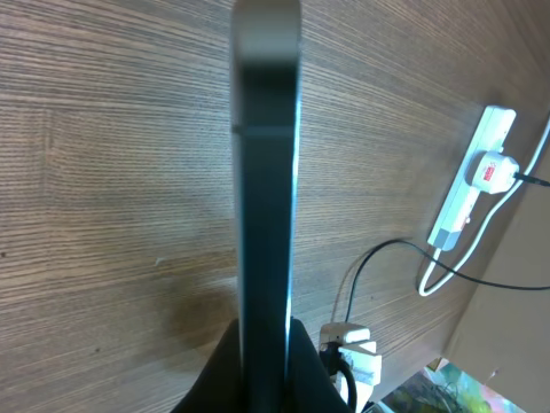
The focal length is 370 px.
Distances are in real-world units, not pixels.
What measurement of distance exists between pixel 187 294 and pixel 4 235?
0.127 metres

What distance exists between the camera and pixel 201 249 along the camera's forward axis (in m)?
0.262

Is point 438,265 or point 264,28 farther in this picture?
point 438,265

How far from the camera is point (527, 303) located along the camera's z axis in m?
0.813

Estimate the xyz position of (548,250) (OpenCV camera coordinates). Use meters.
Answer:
(0.574, 0.093, 0.785)

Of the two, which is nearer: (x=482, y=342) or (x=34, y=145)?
(x=34, y=145)

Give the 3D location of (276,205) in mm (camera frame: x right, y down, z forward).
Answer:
(0, 0, 54)

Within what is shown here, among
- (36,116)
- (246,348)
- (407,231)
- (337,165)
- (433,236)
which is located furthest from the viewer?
(433,236)

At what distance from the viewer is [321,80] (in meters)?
0.273

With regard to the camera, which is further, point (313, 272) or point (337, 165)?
point (313, 272)

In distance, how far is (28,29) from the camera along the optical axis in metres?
0.150

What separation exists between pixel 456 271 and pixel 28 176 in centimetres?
72.0

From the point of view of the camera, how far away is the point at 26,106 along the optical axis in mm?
160

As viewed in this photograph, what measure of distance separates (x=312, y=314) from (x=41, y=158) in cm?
31.3

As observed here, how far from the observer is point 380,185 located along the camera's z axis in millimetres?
390

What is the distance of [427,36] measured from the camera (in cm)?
33.7

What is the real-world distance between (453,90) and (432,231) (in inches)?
8.29

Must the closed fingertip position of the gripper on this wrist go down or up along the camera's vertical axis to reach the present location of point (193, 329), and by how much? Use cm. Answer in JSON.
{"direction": "down", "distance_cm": 6.3}

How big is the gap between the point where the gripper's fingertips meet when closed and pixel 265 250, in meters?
0.046

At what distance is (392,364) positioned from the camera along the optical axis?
691 mm

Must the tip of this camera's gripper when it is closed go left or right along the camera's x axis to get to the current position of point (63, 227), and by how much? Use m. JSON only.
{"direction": "left", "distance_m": 0.108}

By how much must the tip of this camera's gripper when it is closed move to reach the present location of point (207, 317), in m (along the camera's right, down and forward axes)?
(-0.051, 0.055, 0.201)

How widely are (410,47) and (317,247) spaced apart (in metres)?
0.197

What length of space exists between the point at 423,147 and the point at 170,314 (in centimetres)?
31.9

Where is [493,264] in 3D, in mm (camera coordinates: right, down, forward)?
(503, 134, 861)

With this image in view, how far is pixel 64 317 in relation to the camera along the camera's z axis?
0.213 m

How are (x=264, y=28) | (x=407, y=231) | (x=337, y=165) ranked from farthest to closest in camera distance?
1. (x=407, y=231)
2. (x=337, y=165)
3. (x=264, y=28)
